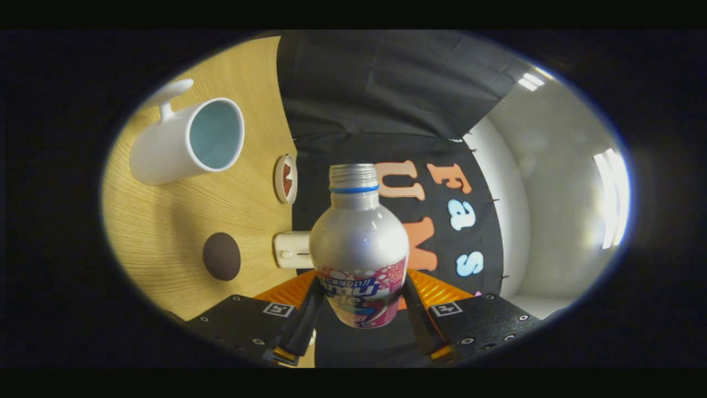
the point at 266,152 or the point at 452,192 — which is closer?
the point at 266,152

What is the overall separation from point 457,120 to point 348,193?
47.69 inches

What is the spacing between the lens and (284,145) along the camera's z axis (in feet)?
1.870

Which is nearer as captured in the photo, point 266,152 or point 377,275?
point 377,275

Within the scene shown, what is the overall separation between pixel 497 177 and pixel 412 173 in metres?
1.081

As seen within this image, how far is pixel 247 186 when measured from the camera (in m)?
0.338

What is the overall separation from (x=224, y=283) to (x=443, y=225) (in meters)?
0.944

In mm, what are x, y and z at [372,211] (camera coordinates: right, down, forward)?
(8, 3, 103)

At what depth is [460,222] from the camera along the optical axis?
88.6 centimetres

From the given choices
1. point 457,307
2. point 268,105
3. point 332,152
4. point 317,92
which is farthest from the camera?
point 332,152

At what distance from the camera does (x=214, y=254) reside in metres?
0.206

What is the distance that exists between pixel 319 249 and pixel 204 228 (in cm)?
21.9

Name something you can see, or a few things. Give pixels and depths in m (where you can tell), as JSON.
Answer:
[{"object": "wooden table", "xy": [166, 231]}, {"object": "silver bottle", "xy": [358, 237], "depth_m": 0.094}, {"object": "small round white dish", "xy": [286, 178], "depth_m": 0.591}, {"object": "white cup", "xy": [185, 141]}, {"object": "round dark brown coaster", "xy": [221, 256], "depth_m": 0.223}]

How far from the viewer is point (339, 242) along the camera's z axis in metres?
0.095

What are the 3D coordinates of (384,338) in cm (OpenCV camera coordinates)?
(13.3, 77.4, 67.9)

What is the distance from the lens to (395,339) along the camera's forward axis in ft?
2.226

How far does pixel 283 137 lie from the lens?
0.553 metres

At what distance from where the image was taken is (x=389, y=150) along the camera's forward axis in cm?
96.6
